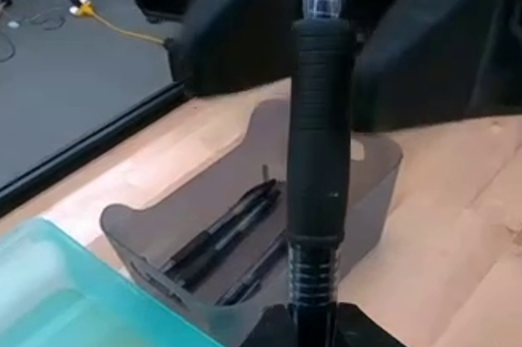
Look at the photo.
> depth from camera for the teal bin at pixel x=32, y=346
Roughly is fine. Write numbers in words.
thirty-nine centimetres
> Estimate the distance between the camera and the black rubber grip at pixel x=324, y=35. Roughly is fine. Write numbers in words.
eight centimetres
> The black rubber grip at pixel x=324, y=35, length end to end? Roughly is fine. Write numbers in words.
four centimetres
